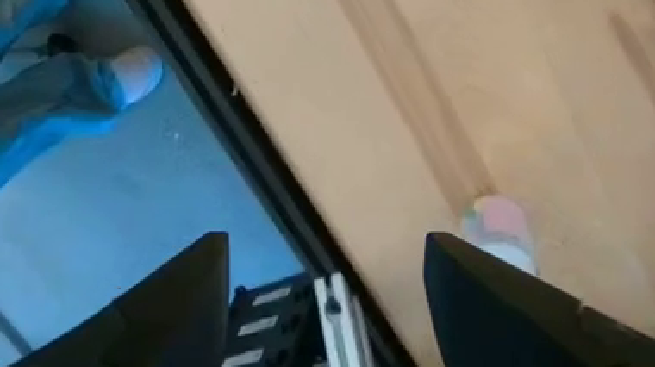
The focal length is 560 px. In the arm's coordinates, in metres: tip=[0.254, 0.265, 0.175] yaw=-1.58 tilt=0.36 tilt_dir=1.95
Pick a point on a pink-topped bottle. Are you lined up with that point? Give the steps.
Pink-topped bottle: pixel (493, 226)
Spot straight below the gripper: (432, 20)
Error right in the picture ≈ 0.044 m
Error up in the picture ≈ -0.094 m
Picture right, in the arm's axes = (cos(yaw), sin(yaw)) = (cos(-1.58), sin(-1.58)) = (-0.009, -1.000)
Picture up, in the arm's axes = (-sin(yaw), cos(yaw)) = (1.000, -0.009)
Move = error right × picture right + error up × picture up = 0.044 × (-0.009, -1.000) + (-0.094) × (1.000, -0.009) = (-0.094, -0.043) m
Target = tip + move = (0.254, 0.265) + (-0.094, -0.043) = (0.160, 0.222) m
Distance to move = √((-0.094)² + (-0.043)²) = 0.103 m
Lined up (within 0.02 m)? 0.103 ≥ 0.02, so no
